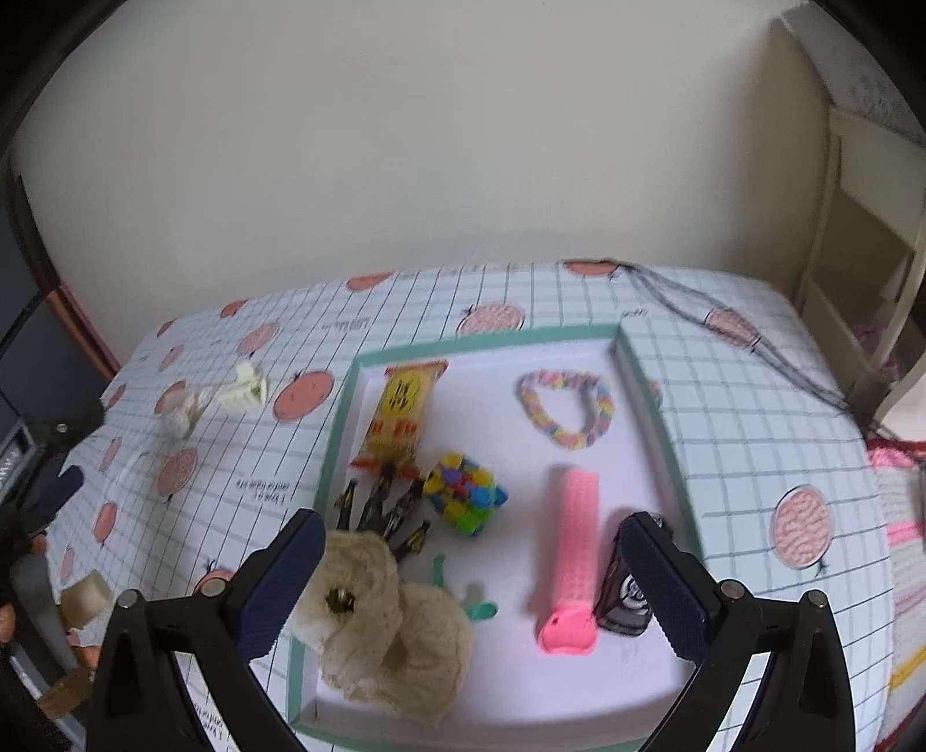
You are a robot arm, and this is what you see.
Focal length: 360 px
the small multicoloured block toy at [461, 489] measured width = 4.4 centimeters
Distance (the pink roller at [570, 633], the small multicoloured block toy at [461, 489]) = 9.7 centimeters
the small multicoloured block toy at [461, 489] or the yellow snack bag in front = the small multicoloured block toy
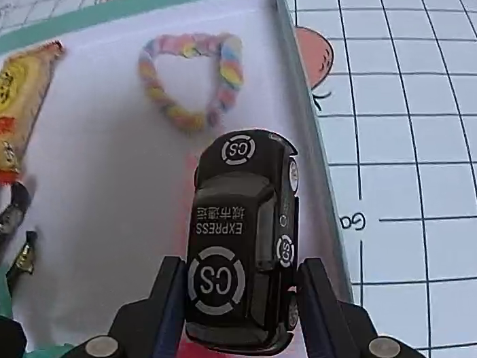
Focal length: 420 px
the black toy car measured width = 3.1 centimeters
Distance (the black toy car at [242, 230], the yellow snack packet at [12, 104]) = 18.2 centimeters
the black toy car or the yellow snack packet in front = the black toy car
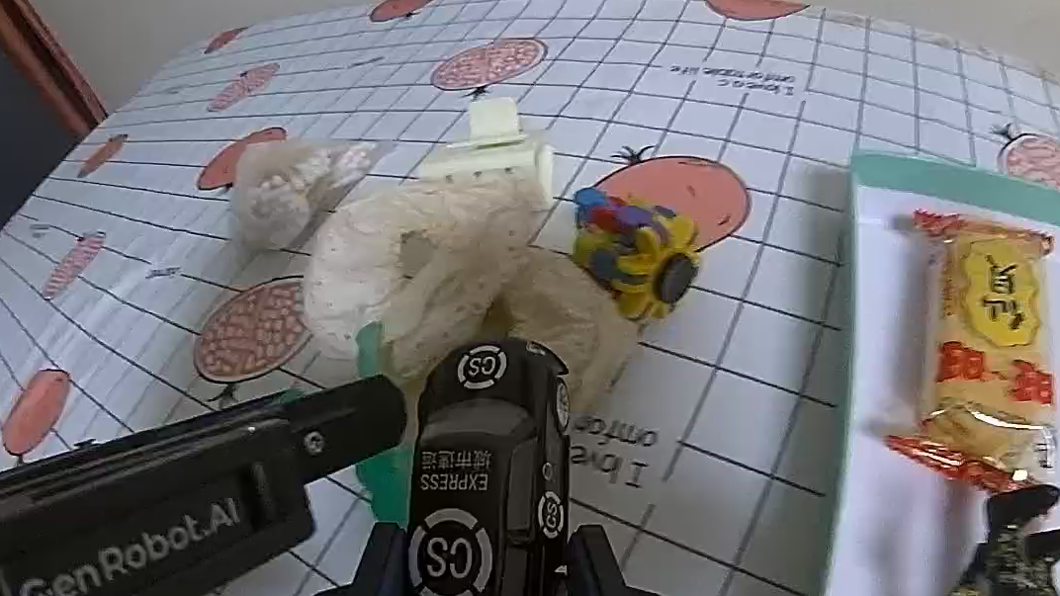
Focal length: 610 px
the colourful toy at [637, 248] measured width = 4.0 centimeters
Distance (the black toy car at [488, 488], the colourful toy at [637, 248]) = 10.2 centimeters
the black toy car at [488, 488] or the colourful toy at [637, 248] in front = the black toy car
